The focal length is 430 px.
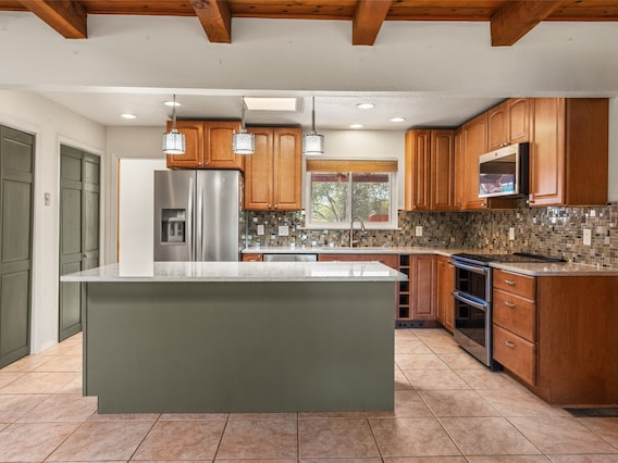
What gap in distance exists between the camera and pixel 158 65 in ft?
8.44

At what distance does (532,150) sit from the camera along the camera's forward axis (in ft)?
11.0

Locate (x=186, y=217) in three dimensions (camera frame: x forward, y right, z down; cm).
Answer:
(448, -128, -14)

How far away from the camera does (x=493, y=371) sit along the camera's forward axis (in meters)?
3.41

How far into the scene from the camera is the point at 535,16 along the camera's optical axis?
2256 mm

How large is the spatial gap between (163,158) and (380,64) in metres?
3.15

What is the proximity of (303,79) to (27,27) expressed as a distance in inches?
64.4

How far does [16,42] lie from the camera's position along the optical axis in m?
2.50

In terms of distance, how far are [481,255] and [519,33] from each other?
6.68 feet

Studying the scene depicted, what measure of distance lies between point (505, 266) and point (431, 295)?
165 centimetres

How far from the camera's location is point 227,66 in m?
2.60

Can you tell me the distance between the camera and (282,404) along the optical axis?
2.66 m

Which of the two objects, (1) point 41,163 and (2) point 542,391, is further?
(1) point 41,163

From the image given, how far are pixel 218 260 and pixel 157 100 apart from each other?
5.46ft

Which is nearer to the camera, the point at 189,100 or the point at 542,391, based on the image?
the point at 542,391

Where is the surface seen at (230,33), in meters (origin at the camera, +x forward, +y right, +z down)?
(2.54, -0.47, -1.18)

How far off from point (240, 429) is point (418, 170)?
3.57 meters

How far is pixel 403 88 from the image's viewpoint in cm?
266

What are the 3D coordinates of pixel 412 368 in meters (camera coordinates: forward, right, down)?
(3.48, 0.84, 1.11)

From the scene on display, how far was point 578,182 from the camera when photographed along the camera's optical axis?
2.93 meters

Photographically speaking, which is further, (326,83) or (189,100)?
(189,100)
